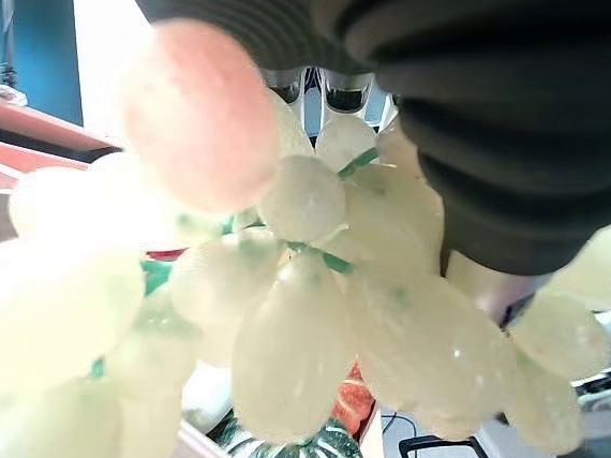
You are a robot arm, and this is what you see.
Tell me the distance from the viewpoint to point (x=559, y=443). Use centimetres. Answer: Approximately 8.4 centimetres.
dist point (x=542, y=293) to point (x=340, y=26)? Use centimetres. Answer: Just about 8.8 centimetres.
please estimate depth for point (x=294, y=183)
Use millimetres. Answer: Maybe 86 millimetres.
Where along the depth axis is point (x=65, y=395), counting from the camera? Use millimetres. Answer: Roughly 81 millimetres.
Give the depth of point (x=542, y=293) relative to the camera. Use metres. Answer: Point (x=542, y=293) sits about 0.093 metres away.
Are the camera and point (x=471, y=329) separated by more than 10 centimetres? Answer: no
